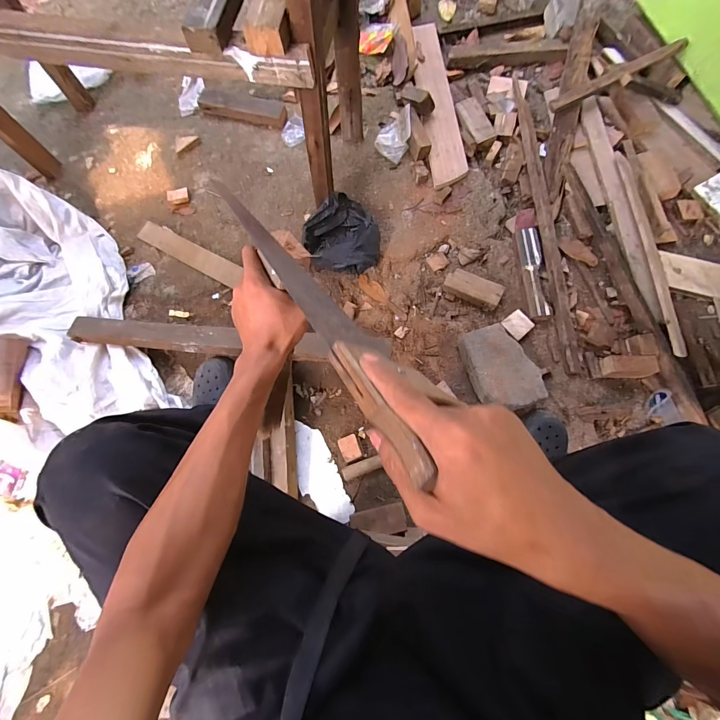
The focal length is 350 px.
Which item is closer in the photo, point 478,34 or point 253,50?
point 253,50

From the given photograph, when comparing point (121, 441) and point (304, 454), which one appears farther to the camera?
point (304, 454)

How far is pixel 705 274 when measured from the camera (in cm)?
85.5

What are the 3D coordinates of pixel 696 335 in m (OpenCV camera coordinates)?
(0.800, -0.058, 0.829)

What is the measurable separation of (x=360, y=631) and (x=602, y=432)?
0.731m

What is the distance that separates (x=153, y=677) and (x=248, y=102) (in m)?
1.319

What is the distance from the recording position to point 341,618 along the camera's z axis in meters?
0.384

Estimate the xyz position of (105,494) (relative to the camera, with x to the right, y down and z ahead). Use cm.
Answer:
(-22.6, 11.9, 31.0)

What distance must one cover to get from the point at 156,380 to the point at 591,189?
4.044ft

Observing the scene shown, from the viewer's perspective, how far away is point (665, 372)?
2.573 ft

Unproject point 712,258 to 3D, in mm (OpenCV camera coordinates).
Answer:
(873, -251, 864)

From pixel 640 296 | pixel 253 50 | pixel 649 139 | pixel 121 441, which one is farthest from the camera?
pixel 649 139

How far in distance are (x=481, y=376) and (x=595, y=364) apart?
286mm

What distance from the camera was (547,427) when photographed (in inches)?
29.56

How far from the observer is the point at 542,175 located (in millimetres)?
926

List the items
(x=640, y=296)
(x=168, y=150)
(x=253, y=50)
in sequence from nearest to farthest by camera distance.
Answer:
(x=253, y=50)
(x=640, y=296)
(x=168, y=150)

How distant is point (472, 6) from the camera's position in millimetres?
1155

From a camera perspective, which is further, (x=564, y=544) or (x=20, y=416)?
(x=20, y=416)

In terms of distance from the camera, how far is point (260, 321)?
373 millimetres

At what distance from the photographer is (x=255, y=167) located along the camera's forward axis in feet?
3.380

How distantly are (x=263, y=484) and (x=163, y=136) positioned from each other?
3.815 feet

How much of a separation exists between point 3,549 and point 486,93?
173.2 cm

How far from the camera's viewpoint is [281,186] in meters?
1.014
